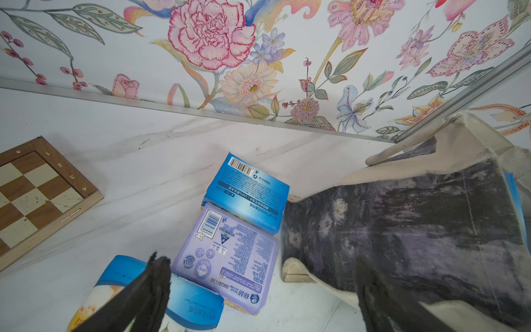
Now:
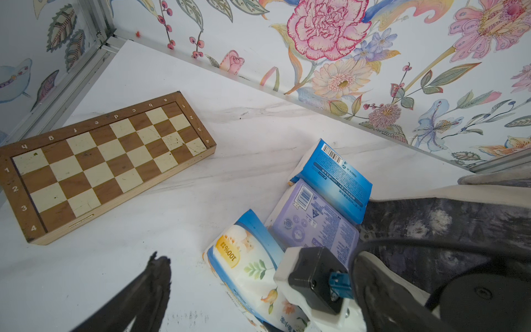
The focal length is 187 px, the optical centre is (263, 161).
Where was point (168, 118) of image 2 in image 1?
[22, 174]
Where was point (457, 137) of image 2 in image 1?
[375, 115]
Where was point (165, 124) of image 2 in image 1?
[17, 183]
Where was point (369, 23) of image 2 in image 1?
[253, 26]
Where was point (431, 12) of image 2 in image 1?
[307, 8]
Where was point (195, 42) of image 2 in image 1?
[70, 72]
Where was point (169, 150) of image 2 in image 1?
[24, 215]
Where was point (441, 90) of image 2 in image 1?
[345, 78]
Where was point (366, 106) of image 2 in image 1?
[285, 105]
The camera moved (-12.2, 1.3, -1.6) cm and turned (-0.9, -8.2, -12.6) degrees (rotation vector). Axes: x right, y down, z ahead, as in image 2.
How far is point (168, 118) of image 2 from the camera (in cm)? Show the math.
Match in image 1: (22, 174)
Lens distortion: small
Corrected for the turn = (22, 174) rotated by (0.9, 8.2, 12.6) degrees = (85, 127)
Parallax in x = 85 - 168 = -83 px
Pixels from centre = 85 - 263 = -178 px
Depth = (focal length × move right - pixels from centre × move ahead) / parallax = (187 × (-12.2) - (-178) × (-1.6)) / (-83) = (-2281.4 - 284.8) / (-83) = -2566.2 / (-83) = 30.9 cm
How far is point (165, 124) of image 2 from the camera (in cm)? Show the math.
Match in image 1: (17, 183)
Lens distortion: small
Corrected for the turn = (17, 183) rotated by (0.9, 8.2, 12.6) degrees = (80, 134)
Parallax in x = 80 - 165 = -85 px
Pixels from centre = 80 - 263 = -183 px
Depth = (focal length × move right - pixels from centre × move ahead) / parallax = (187 × (-12.2) - (-183) × (-1.6)) / (-85) = (-2281.4 - 292.8) / (-85) = -2574.2 / (-85) = 30.3 cm
